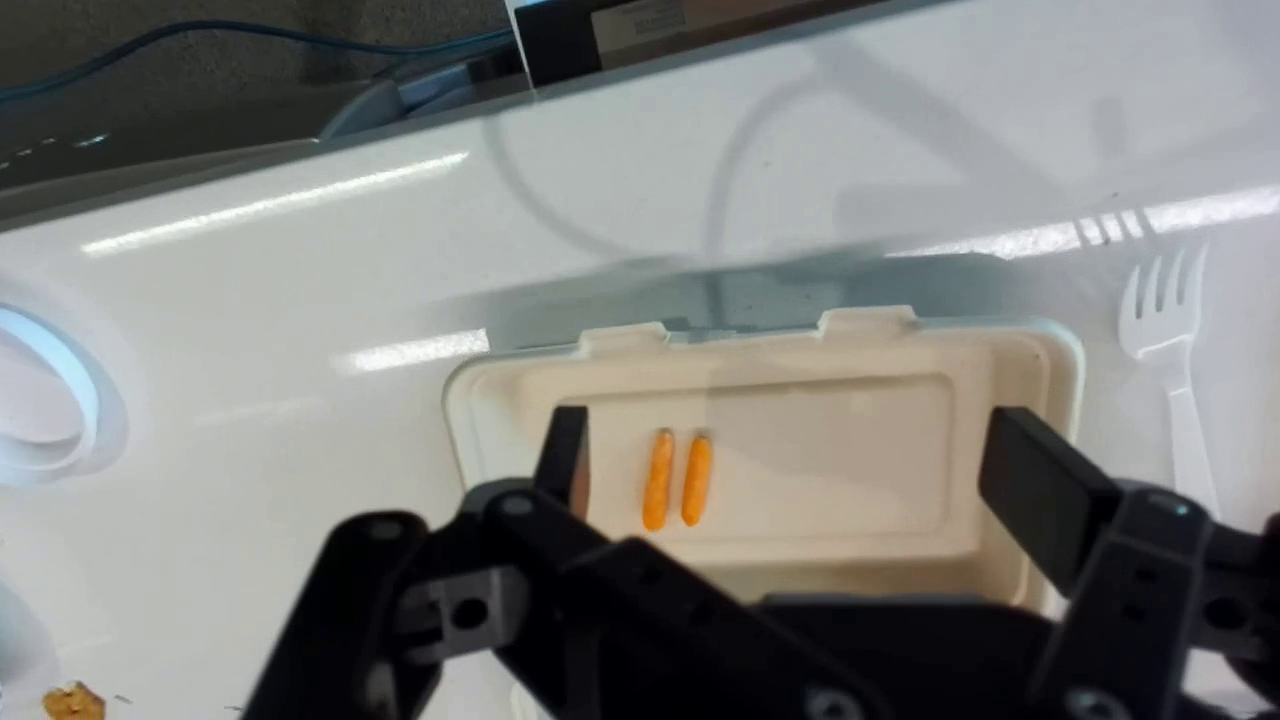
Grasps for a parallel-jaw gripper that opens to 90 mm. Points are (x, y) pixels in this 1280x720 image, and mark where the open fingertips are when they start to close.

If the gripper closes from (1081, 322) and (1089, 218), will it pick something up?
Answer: No

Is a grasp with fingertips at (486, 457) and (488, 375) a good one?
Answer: No

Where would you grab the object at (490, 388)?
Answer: [[718, 283], [736, 373]]

